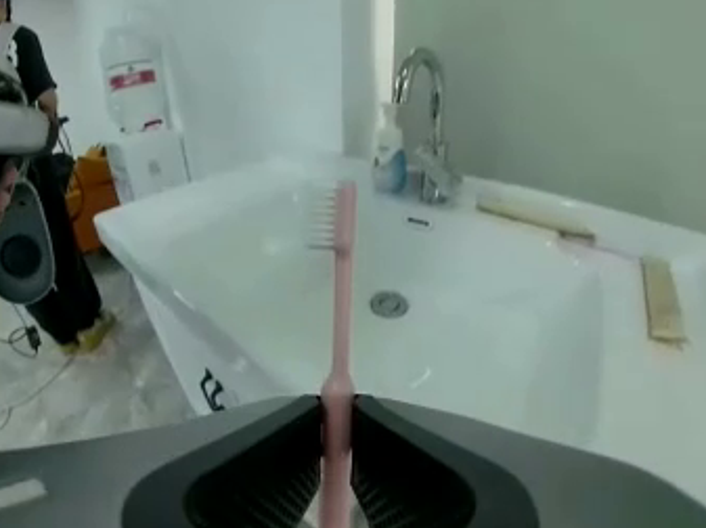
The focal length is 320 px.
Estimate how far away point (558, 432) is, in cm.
23.4
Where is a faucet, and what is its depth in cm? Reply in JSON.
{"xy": [432, 156], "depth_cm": 50.0}
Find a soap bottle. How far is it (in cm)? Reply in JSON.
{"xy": [390, 160], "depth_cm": 56.6}
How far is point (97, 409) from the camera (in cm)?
92.3
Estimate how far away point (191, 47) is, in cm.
98.9
